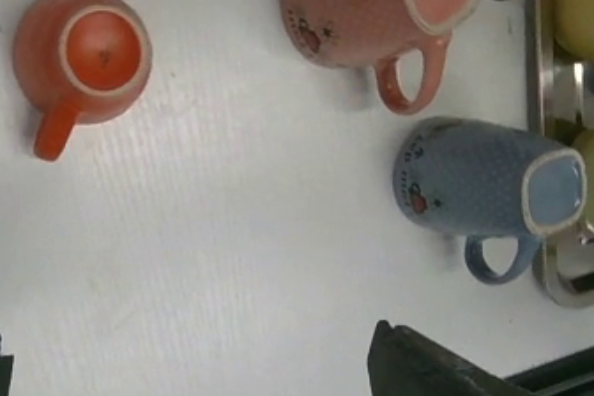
Operator: If the metal tray @ [584, 267] were nudged away from the picture's centre line, which way would it travel, left or right?
Robot: right
Operator: If the picture stays fixed, which way must the frame move to put the orange mug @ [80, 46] in the centre, left or right?
Robot: left
Operator: Shifting the gripper to the camera's left: is that moving closer to the orange mug?
Robot: yes
